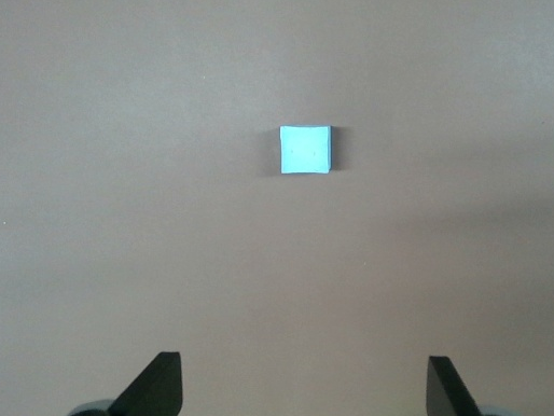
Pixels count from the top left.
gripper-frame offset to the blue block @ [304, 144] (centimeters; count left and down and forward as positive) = (+2.4, -12.8, +37.8)
